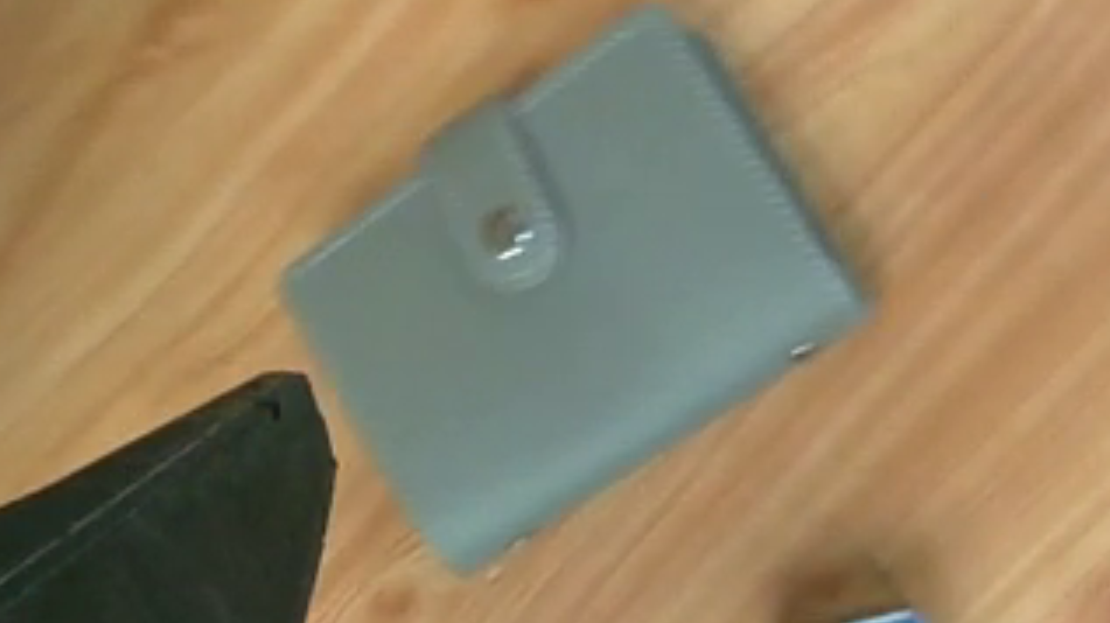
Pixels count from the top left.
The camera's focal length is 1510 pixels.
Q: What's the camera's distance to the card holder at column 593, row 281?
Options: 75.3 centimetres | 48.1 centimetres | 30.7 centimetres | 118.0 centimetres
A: 30.7 centimetres
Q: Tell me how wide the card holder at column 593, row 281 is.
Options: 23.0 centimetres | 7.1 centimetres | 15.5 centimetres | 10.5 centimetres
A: 10.5 centimetres
